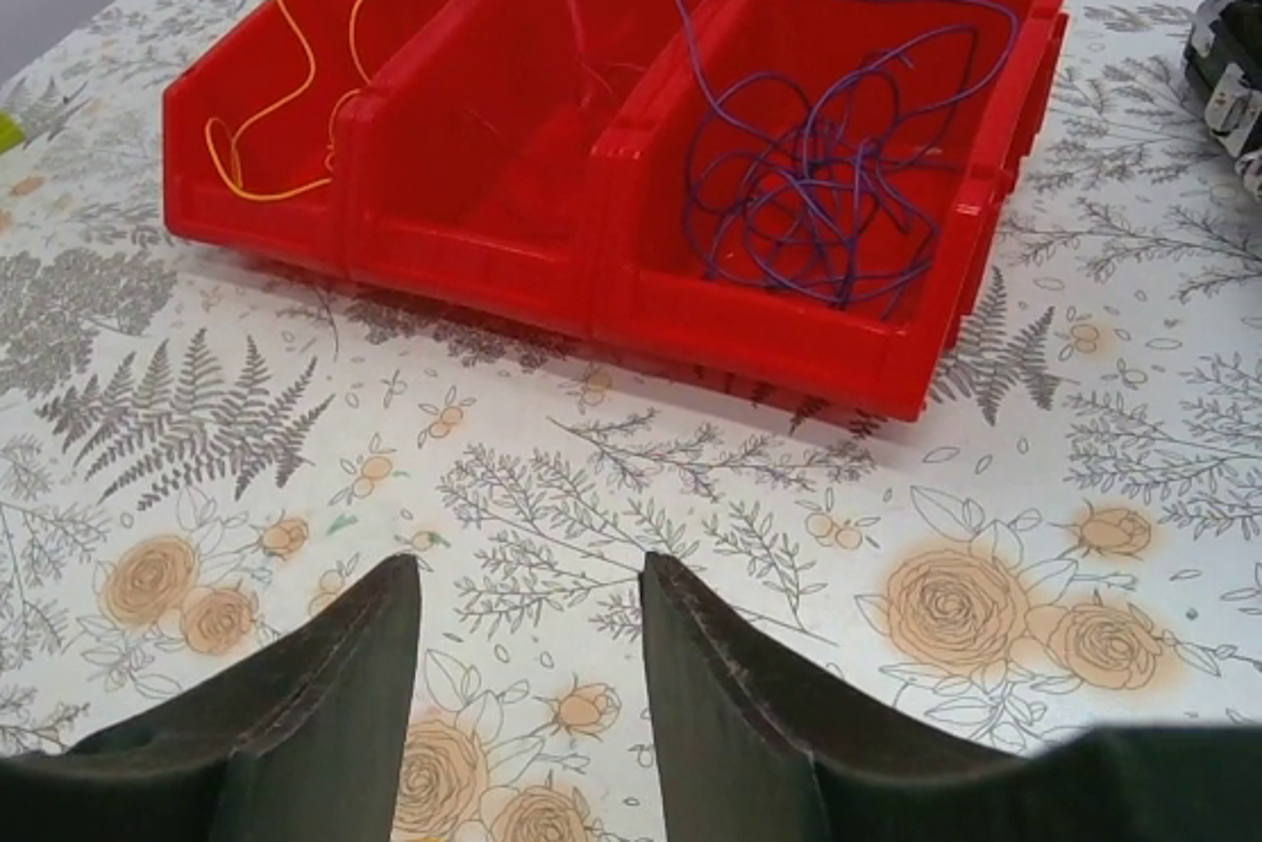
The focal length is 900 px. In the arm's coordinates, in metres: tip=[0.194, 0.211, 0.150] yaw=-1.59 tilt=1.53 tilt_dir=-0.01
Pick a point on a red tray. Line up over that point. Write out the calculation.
Red tray: pixel (468, 135)
Spot straight below the gripper: (644, 815)
Error right in the picture: about -0.056 m
Error up in the picture: about 0.295 m
Picture right, in the arm's axes = (cos(yaw), sin(yaw)) = (cos(-1.59), sin(-1.59)) = (-0.019, -1.000)
Picture up, in the arm's axes = (-sin(yaw), cos(yaw)) = (1.000, -0.019)
Move = error right * picture right + error up * picture up = -0.056 * (-0.019, -1.000) + 0.295 * (1.000, -0.019) = (0.296, 0.050) m
Target = tip + move = (0.194, 0.211) + (0.296, 0.050) = (0.490, 0.261) m
Length of the move = sqrt(0.296^2 + 0.050^2) = 0.300 m
Lined up already (within 0.02 m)? 0.300 >= 0.02, so no
